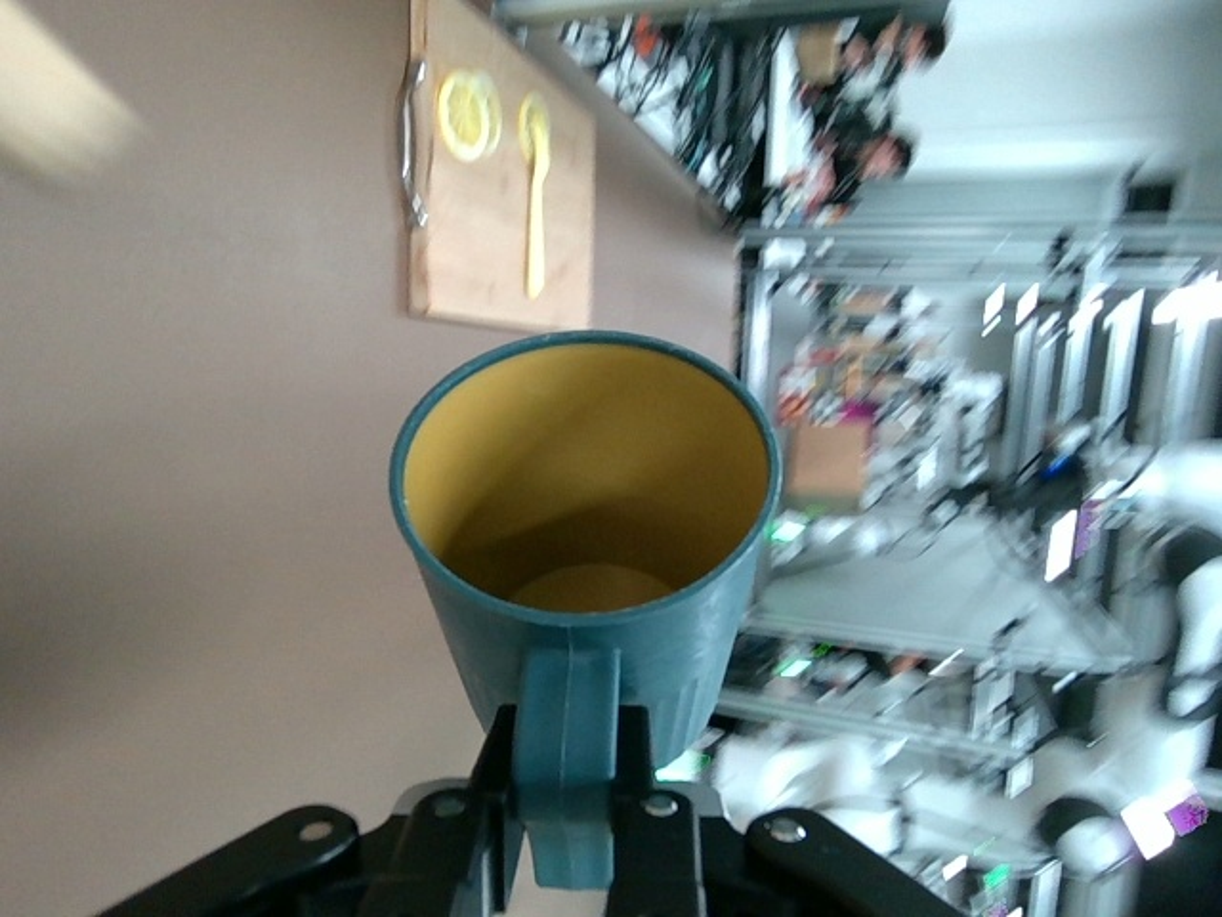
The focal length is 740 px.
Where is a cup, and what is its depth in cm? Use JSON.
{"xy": [587, 476], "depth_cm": 20.3}
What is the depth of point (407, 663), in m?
0.583
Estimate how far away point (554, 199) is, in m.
0.725
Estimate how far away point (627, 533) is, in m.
0.218
